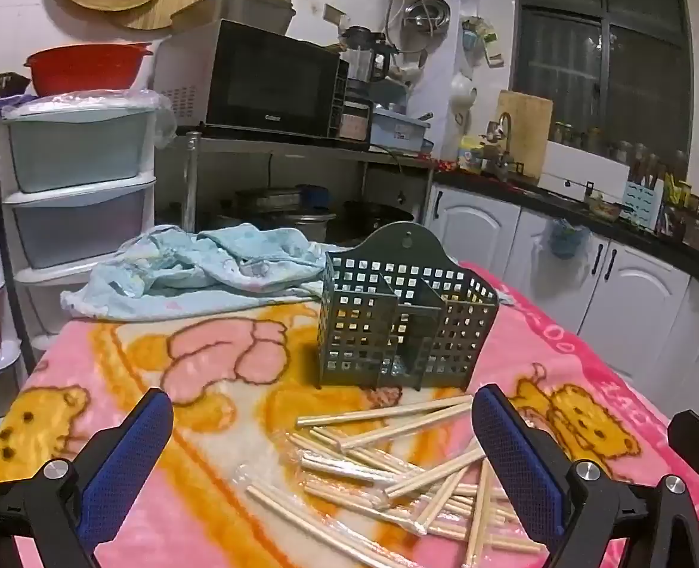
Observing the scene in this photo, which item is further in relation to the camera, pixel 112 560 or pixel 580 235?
pixel 580 235

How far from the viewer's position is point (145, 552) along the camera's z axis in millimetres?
160

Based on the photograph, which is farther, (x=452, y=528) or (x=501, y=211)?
(x=501, y=211)

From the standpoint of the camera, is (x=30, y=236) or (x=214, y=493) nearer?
(x=214, y=493)

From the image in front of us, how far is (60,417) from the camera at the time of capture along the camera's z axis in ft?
0.771

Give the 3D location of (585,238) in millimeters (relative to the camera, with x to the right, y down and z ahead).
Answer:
(942, -183, 1241)

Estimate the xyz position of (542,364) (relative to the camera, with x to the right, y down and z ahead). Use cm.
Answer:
(26.5, 10.6, 44.5)

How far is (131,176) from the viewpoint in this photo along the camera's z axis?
0.651m

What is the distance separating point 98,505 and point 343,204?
1621mm

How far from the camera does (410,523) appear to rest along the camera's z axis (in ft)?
0.718

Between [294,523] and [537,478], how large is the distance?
0.669 ft

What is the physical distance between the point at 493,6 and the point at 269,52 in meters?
1.800

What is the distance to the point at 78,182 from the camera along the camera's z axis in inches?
21.74

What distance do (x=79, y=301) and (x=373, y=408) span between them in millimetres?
380

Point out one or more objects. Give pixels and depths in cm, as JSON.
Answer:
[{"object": "dark green lattice utensil holder", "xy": [404, 312], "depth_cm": 34.7}, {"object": "microwave shelf", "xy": [278, 147], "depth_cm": 85.7}, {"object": "crumpled light blue cloth", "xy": [198, 267], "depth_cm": 49.5}]

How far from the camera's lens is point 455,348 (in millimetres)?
375

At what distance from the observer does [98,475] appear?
0.059m

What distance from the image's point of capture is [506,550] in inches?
7.99
